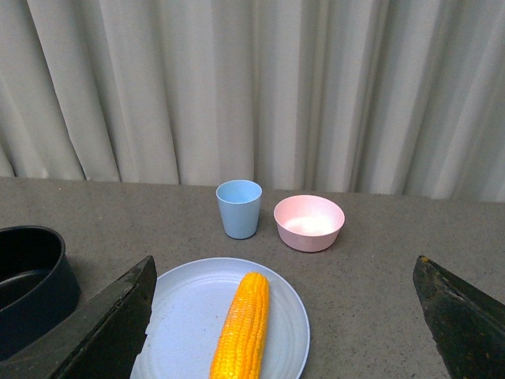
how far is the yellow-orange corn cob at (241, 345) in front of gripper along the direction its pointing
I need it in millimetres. 123
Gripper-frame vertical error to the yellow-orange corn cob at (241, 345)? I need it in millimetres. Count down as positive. 224
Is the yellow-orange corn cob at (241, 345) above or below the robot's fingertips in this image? below
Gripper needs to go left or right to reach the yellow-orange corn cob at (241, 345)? left
